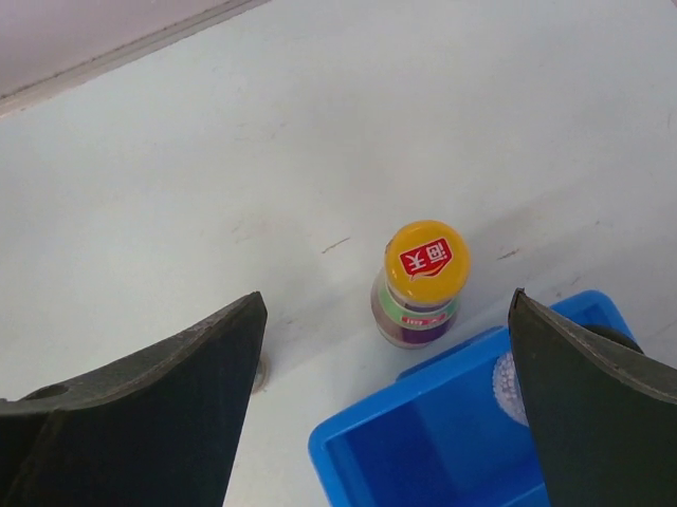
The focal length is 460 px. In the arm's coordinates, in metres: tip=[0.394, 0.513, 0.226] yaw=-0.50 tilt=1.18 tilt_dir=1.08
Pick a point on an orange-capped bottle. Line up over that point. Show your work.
Orange-capped bottle: pixel (422, 264)
Where the gripper would land: (389, 352)
Error right in the picture ≈ 0.014 m
Error up in the picture ≈ 0.019 m
Picture right, in the arm's axes = (cos(yaw), sin(yaw)) = (cos(-0.50), sin(-0.50)) = (0.878, -0.479)
Picture up, in the arm's axes = (-sin(yaw), cos(yaw)) = (0.479, 0.878)
Move = error right · picture right + error up · picture up = 0.014 · (0.878, -0.479) + 0.019 · (0.479, 0.878) = (0.021, 0.010) m
New position = tip + move = (0.394, 0.513) + (0.021, 0.010) = (0.415, 0.523) m
Length of the move = √(0.021² + 0.010²) = 0.023 m
Lined up already (within 0.02 m)? 0.023 ≥ 0.02, so no
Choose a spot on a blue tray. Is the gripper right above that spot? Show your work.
Blue tray: pixel (419, 454)
Where the gripper would land: (389, 352)
Error right in the picture ≈ 0.022 m
Error up in the picture ≈ -0.072 m
Picture right, in the arm's axes = (cos(yaw), sin(yaw)) = (cos(-0.50), sin(-0.50)) = (0.878, -0.479)
Picture up, in the arm's axes = (-sin(yaw), cos(yaw)) = (0.479, 0.878)
Move = error right · picture right + error up · picture up = 0.022 · (0.878, -0.479) + (-0.072) · (0.479, 0.878) = (-0.015, -0.074) m
New position = tip + move = (0.394, 0.513) + (-0.015, -0.074) = (0.379, 0.439) m
Length of the move = √((-0.015)² + (-0.074)²) = 0.076 m
Lined up (within 0.02 m)? 0.076 ≥ 0.02, so no
